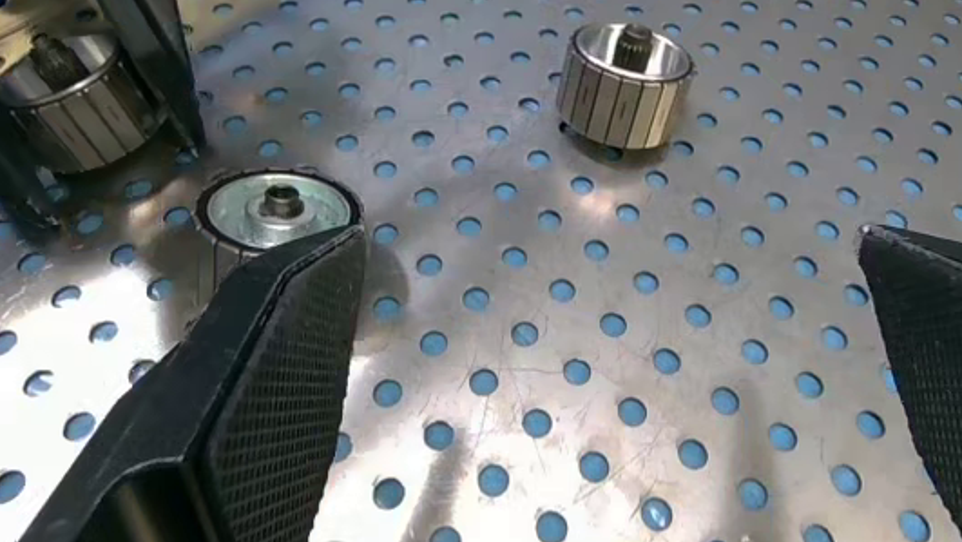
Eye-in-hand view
Question: How far should the jaws open to grab the metal roller at pixel <624, 84> (mm)?
Answer: To fit around the metal roller at pixel <624, 84>, the fingers should spread 34 millimetres.

Question: The metal roller at pixel <624, 84> — depth (mm)?
Answer: Measured from the camera, the metal roller at pixel <624, 84> is 191 millimetres away.

